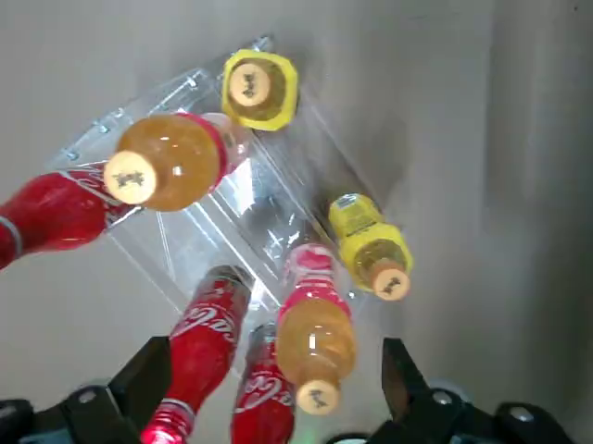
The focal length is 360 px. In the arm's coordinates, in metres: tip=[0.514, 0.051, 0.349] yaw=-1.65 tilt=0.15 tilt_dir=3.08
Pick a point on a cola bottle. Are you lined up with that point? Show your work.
Cola bottle: at (205, 337)
Spot straight below the gripper: (295, 194)
Offset right in the image ≈ -0.059 m
Offset up in the image ≈ -0.052 m
Image right, in the arm's axes = (cos(yaw), sin(yaw)) = (cos(-1.65), sin(-1.65)) = (-0.079, -0.997)
Image up, in the arm's axes = (-sin(yaw), cos(yaw)) = (0.997, -0.079)
Move = offset right × image right + offset up × image up = -0.059 × (-0.079, -0.997) + (-0.052) × (0.997, -0.079) = (-0.047, 0.063) m
New position = tip + move = (0.514, 0.051) + (-0.047, 0.063) = (0.467, 0.114) m
Length of the move = √((-0.047)² + 0.063²) = 0.079 m
Lined up (within 0.02 m)? 0.079 ≥ 0.02, so no
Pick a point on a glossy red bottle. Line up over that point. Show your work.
Glossy red bottle: at (60, 212)
Spot straight below the gripper: (295, 194)
Offset right in the image ≈ -0.127 m
Offset up in the image ≈ 0.046 m (measured parallel to the ground, though from here the point appears below the landing spot)
Image right, in the arm's axes = (cos(yaw), sin(yaw)) = (cos(-1.65), sin(-1.65)) = (-0.079, -0.997)
Image up, in the arm's axes = (-sin(yaw), cos(yaw)) = (0.997, -0.079)
Move = offset right × image right + offset up × image up = -0.127 × (-0.079, -0.997) + 0.046 × (0.997, -0.079) = (0.056, 0.123) m
New position = tip + move = (0.514, 0.051) + (0.056, 0.123) = (0.570, 0.174) m
Length of the move = √(0.056² + 0.123²) = 0.135 m
Lined up before the move (within 0.02 m)? 0.135 ≥ 0.02, so no
